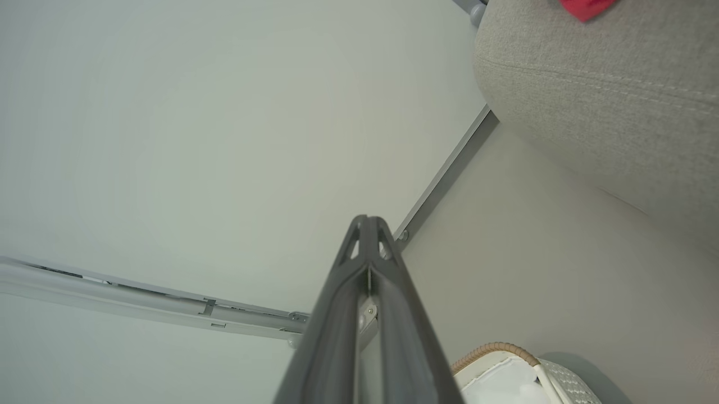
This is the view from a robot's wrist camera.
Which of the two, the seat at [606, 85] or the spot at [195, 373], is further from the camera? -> The spot at [195, 373]
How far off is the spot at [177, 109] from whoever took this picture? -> 532mm
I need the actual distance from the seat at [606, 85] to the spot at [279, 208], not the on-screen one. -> 644mm
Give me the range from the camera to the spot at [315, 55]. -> 535mm
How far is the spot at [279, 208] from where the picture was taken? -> 698mm
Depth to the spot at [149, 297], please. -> 718mm
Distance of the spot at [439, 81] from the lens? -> 599mm
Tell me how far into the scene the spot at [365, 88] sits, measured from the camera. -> 583mm
